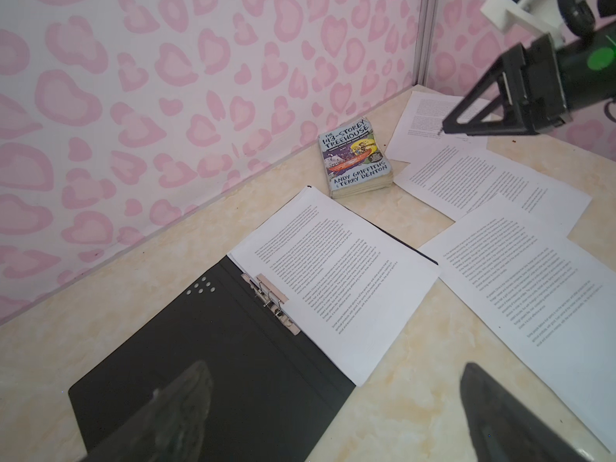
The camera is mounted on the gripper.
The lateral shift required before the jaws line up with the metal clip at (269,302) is 9.5cm to the left.
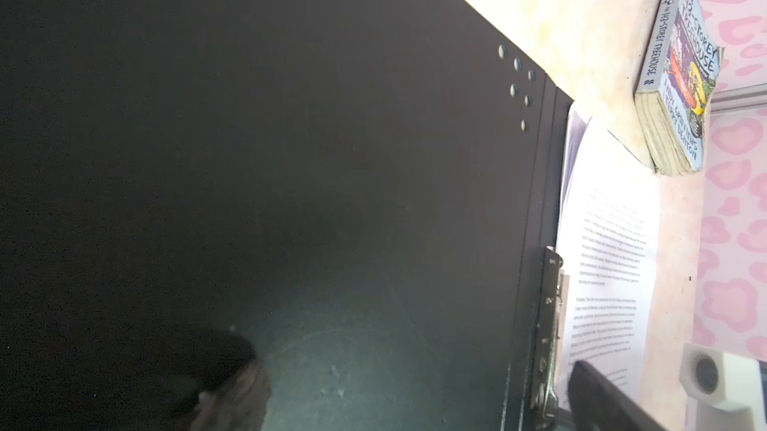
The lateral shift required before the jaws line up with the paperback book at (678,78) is 30.1cm to the right.
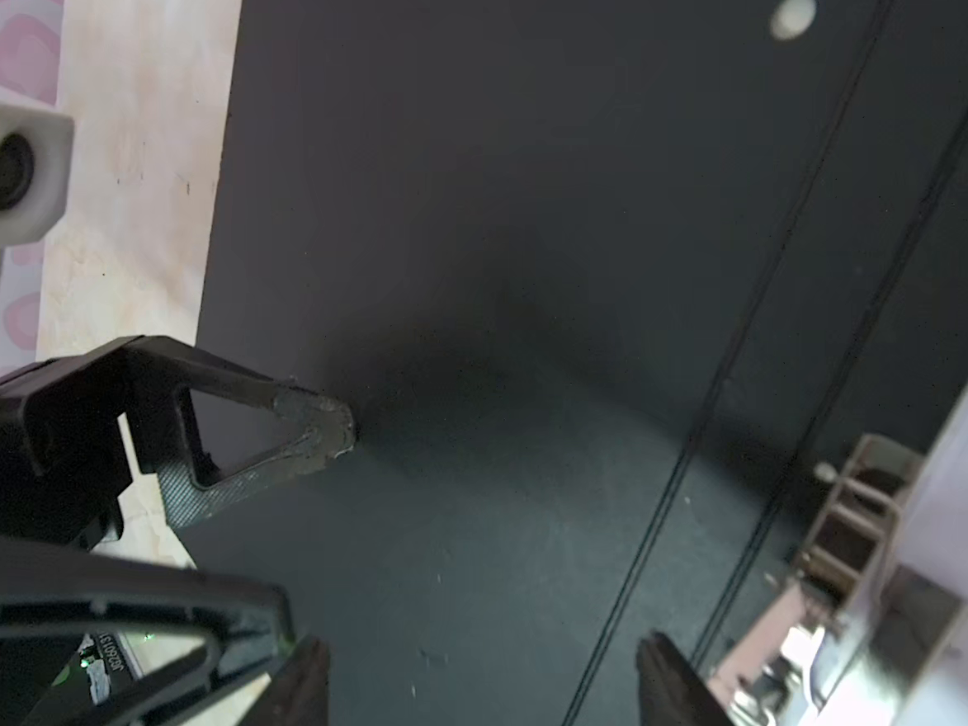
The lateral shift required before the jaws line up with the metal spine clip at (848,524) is 7.2cm to the right.
